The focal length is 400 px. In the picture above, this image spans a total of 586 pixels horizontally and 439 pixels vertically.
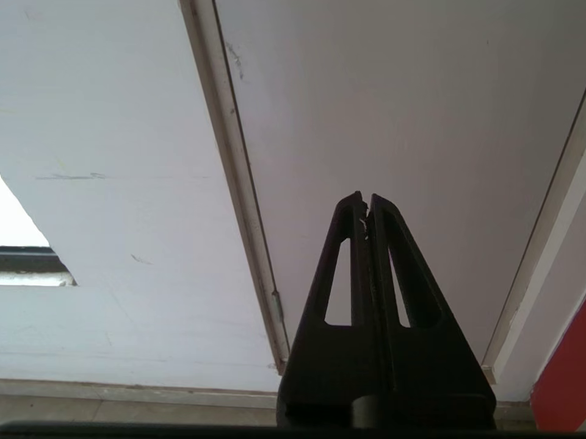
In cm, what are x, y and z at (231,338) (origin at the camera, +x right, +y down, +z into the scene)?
(-14.5, 29.0, 98.1)

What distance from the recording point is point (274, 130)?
630 millimetres

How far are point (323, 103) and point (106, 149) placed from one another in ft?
1.160

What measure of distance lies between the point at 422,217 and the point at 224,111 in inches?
14.97

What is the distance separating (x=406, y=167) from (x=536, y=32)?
0.828 ft

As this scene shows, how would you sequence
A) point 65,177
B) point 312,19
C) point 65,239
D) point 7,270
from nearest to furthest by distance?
point 312,19, point 65,177, point 65,239, point 7,270

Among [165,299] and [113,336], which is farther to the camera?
[113,336]

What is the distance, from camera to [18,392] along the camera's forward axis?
1.315 metres

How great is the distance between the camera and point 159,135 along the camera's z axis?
0.631 m

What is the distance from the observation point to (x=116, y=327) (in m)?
1.013

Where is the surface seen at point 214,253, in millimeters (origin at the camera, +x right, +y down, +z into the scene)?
(-149, 65, 787)

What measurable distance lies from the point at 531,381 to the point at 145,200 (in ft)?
3.202

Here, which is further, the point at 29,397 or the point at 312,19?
the point at 29,397

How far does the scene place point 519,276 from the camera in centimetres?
75.4

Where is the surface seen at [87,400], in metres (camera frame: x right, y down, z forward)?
(-0.625, 0.558, 1.273)

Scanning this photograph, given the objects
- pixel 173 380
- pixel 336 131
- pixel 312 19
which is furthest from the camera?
pixel 173 380

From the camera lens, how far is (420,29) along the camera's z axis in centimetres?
50.2

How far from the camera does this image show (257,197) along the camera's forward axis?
72.1 centimetres

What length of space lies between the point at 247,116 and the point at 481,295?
59.7 cm

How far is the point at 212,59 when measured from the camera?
22.52 inches

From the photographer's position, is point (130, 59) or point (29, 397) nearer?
point (130, 59)

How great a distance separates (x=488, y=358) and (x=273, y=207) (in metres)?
0.676

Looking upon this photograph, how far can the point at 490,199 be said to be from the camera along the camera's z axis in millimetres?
649
